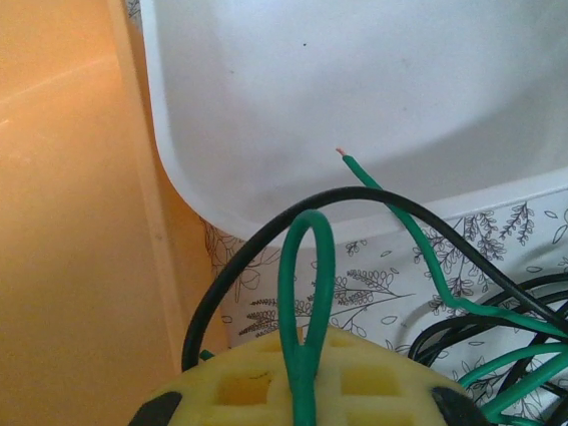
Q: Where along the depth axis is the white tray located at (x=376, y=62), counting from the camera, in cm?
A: 18.4 cm
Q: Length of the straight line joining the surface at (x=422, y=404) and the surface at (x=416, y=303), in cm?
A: 10.4 cm
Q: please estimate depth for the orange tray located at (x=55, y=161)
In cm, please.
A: 21.1 cm
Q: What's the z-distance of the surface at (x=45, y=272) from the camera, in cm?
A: 19.8 cm
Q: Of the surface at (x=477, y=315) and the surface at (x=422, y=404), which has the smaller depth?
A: the surface at (x=422, y=404)
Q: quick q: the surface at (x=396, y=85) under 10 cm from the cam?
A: no
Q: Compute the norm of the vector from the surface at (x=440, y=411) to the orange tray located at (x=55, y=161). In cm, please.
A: 21.9 cm
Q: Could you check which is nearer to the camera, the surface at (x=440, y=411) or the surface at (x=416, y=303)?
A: the surface at (x=440, y=411)
